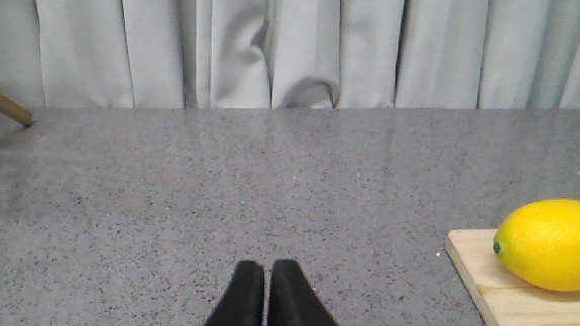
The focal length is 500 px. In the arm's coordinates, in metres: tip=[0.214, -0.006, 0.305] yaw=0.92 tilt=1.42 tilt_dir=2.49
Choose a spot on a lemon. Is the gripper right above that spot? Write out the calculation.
Lemon: at (542, 242)
Where the gripper would land: below the picture
Offset right in the picture ≈ 0.193 m
Offset up in the picture ≈ 0.184 m
Picture right, in the arm's axes = (cos(yaw), sin(yaw)) = (cos(0.92), sin(0.92)) = (0.606, 0.796)
Picture up, in the arm's axes = (-sin(yaw), cos(yaw)) = (-0.796, 0.606)
Move = offset right × picture right + offset up × picture up = 0.193 × (0.606, 0.796) + 0.184 × (-0.796, 0.606) = (-0.030, 0.265) m
New position = tip + move = (0.214, -0.006) + (-0.030, 0.265) = (0.184, 0.259) m
Length of the move = √((-0.030)² + 0.265²) = 0.267 m
Lined up (within 0.02 m)? 0.267 ≥ 0.02, so no
